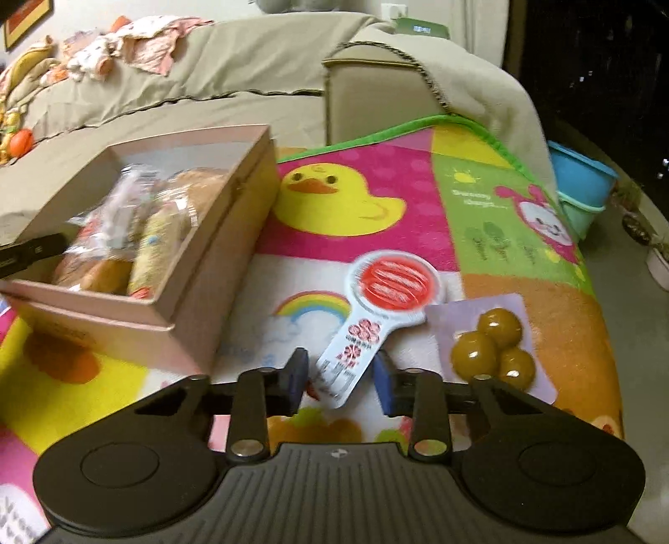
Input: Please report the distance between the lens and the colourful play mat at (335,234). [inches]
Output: About 10 in from the camera.
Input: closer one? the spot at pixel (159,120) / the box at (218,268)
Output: The box at (218,268) is closest.
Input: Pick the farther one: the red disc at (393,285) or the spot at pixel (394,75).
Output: The spot at pixel (394,75) is farther.
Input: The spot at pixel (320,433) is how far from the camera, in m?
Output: About 0.14 m.
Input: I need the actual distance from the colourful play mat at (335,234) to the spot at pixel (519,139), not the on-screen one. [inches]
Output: It's about 11 in.
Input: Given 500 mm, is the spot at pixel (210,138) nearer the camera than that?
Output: yes
